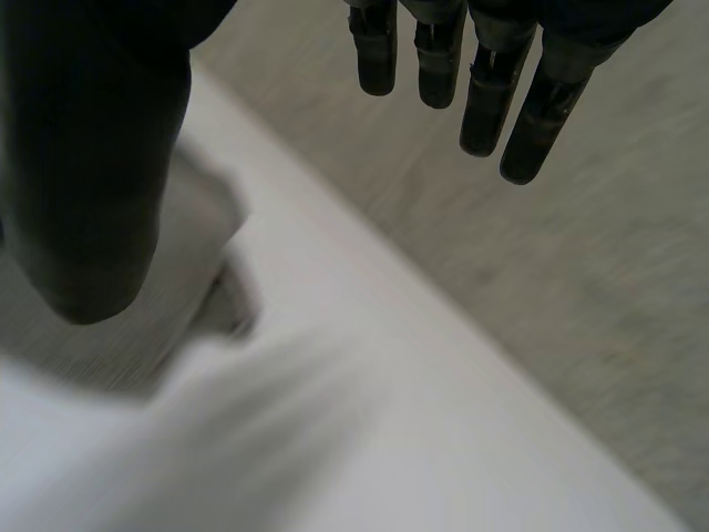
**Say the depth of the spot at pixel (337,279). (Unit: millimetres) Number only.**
587

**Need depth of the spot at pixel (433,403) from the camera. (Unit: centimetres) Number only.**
51.4

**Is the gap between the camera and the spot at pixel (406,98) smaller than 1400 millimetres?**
yes

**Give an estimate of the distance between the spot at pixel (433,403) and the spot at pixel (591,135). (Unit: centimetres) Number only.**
41.4

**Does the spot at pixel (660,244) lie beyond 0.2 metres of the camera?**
yes

